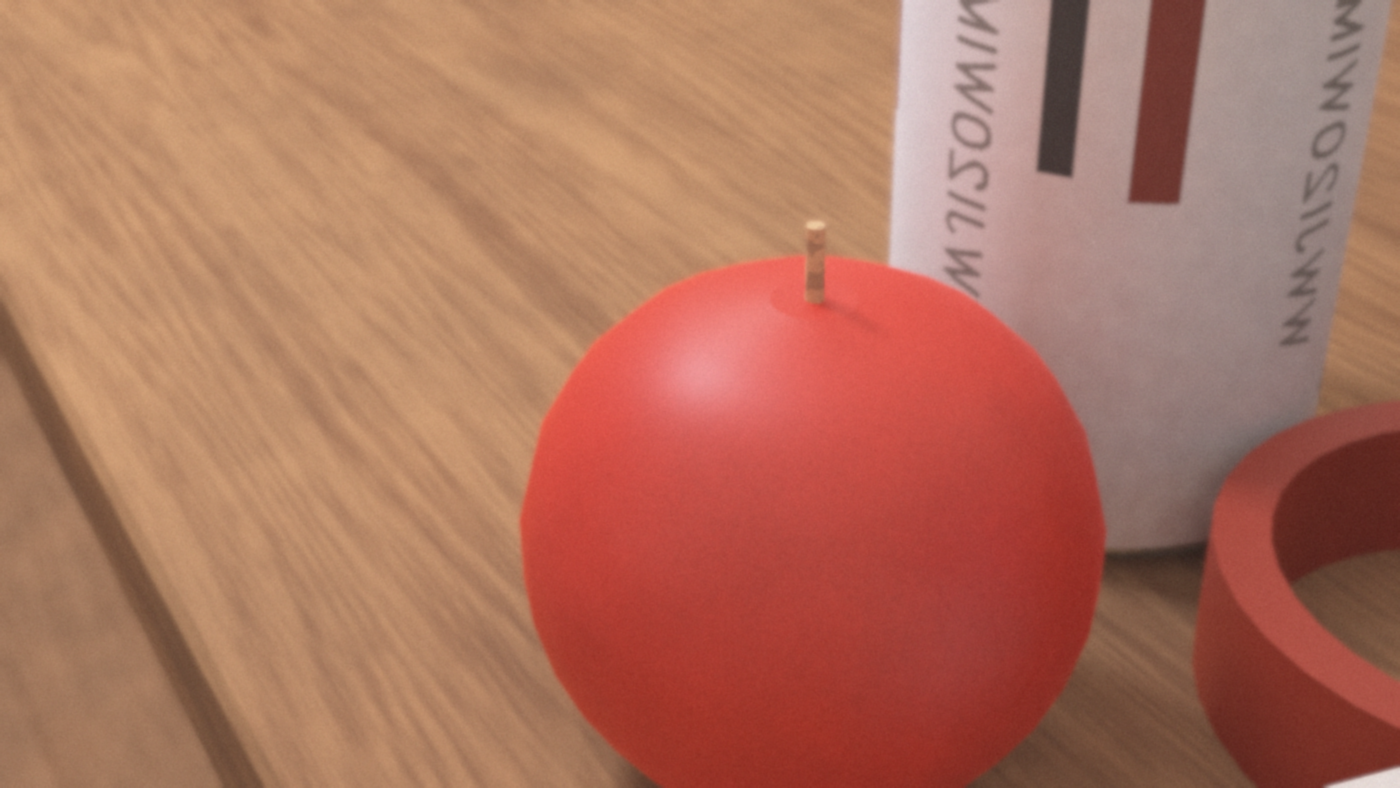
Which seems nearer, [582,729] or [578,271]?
[582,729]

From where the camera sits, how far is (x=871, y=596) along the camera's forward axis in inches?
8.29

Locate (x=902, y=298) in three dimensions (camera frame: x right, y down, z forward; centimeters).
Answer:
(2.6, -1.2, 23.3)

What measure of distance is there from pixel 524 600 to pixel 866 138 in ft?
0.650

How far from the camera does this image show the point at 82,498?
362 mm

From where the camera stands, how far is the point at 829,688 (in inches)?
8.39

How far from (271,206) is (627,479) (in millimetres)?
232

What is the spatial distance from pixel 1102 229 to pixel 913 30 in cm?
4.3

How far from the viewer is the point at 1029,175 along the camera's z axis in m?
0.270

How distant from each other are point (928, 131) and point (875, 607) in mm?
99

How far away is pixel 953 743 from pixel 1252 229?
0.316 feet

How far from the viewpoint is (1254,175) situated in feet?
0.871

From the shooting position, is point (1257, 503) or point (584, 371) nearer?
point (584, 371)

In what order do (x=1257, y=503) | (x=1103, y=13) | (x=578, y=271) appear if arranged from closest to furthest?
(x=1103, y=13) < (x=1257, y=503) < (x=578, y=271)

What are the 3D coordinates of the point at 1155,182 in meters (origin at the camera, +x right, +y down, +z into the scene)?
(0.065, -0.030, 0.264)

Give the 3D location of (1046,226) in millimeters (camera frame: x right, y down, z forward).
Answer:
(51, -25, 273)

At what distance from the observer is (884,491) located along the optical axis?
21.2cm

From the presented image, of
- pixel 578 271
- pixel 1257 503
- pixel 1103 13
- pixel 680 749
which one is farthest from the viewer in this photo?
pixel 578 271

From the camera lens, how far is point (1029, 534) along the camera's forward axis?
0.219m

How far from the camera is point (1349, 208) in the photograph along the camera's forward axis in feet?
0.939

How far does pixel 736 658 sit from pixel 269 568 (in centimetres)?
11.8

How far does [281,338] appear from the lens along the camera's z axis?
372mm

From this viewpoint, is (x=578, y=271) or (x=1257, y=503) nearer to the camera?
(x=1257, y=503)
